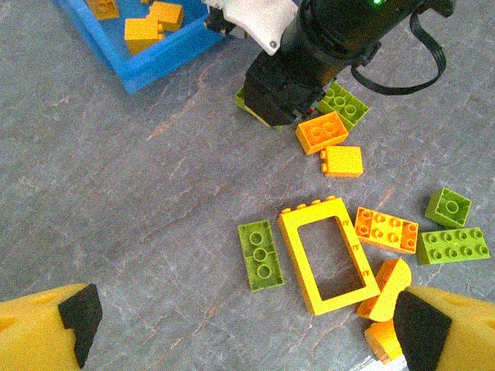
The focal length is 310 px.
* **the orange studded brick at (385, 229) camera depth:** 12.1 in
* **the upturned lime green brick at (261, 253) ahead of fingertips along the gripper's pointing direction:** 6.7 in
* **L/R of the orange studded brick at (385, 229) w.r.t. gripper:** Right
